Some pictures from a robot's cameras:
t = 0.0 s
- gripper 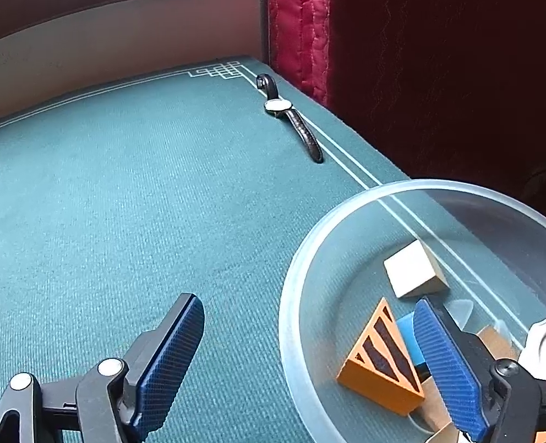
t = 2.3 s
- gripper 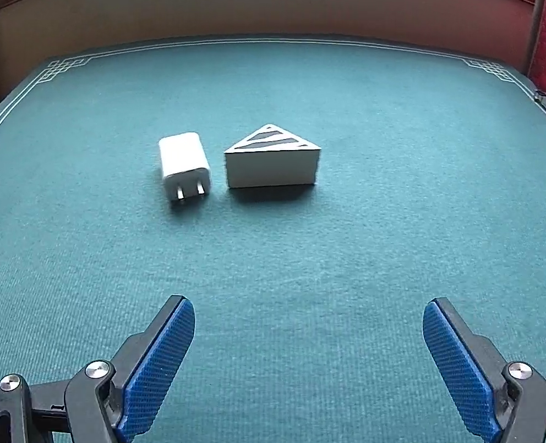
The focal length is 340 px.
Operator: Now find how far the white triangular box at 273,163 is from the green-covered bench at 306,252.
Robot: 2.3 inches
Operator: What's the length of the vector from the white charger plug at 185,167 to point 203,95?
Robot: 5.4 inches
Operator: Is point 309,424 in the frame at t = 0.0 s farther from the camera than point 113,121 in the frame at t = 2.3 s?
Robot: Nope
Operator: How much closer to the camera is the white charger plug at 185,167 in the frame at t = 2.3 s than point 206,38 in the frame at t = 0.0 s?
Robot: 11.3 inches
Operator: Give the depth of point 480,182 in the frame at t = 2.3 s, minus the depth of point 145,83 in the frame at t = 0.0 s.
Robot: -8.0 inches
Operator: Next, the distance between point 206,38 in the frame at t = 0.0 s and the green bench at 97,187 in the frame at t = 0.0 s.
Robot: 13.8 inches
